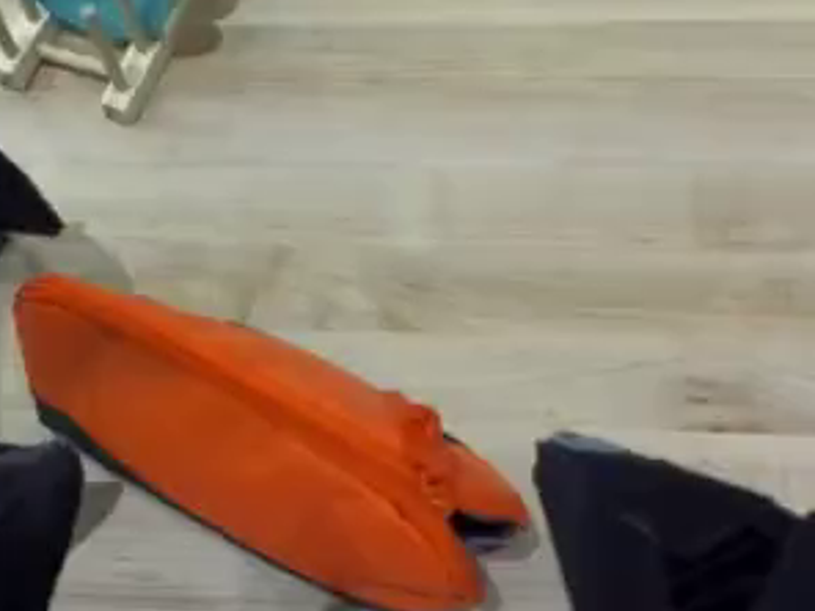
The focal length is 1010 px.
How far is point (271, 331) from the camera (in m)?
0.49
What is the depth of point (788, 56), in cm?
51.1
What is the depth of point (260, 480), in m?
0.39
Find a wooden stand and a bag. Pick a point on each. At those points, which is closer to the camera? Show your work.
Wooden stand: pixel (34, 42), depth ≈ 54.5 cm
Bag: pixel (298, 458), depth ≈ 37.8 cm
Depths: 37.8 < 54.5
Closer to the camera: bag
